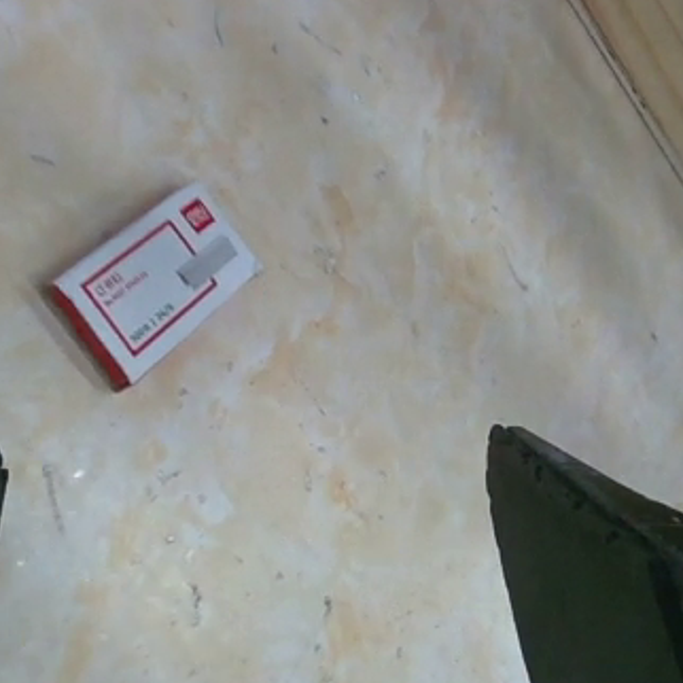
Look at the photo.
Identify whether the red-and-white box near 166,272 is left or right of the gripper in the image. Looks like left.
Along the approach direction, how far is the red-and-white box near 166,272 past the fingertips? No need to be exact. 10 centimeters along the approach axis.
